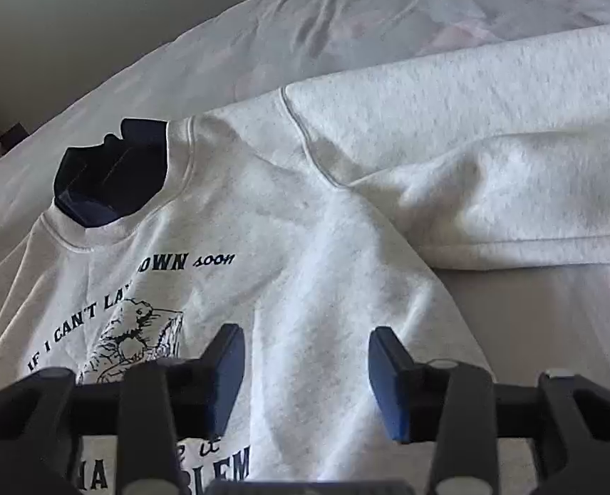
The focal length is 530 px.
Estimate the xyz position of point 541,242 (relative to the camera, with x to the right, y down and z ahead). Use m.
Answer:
(0.112, -0.001, 0.236)

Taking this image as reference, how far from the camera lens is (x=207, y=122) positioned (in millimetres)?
462

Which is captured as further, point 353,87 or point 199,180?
point 199,180

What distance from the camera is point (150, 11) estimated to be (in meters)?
1.699

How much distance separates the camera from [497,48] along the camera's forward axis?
32.2 centimetres

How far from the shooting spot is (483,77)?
1.079ft

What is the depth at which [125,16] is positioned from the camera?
1.703 metres

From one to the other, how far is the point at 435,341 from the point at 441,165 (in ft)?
0.385

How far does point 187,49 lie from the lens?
91.2 cm

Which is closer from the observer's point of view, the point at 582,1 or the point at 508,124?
the point at 508,124

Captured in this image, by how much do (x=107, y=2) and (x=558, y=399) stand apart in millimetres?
1971

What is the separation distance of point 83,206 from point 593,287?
0.419 m

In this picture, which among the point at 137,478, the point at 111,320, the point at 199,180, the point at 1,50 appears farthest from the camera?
the point at 1,50

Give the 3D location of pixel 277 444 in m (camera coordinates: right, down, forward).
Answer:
(-0.012, 0.089, 0.229)

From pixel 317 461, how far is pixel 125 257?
276 mm

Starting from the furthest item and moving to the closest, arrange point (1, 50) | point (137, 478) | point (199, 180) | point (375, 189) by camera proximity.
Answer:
1. point (1, 50)
2. point (199, 180)
3. point (375, 189)
4. point (137, 478)

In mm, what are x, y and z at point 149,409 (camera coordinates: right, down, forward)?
(-24, 26, 79)

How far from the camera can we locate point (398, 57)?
0.457 m

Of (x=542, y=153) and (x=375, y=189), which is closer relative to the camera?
(x=542, y=153)

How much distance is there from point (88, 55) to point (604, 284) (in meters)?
1.974

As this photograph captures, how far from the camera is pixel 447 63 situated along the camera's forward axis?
0.343 metres

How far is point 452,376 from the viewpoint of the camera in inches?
3.68

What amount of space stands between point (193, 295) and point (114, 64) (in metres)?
1.746
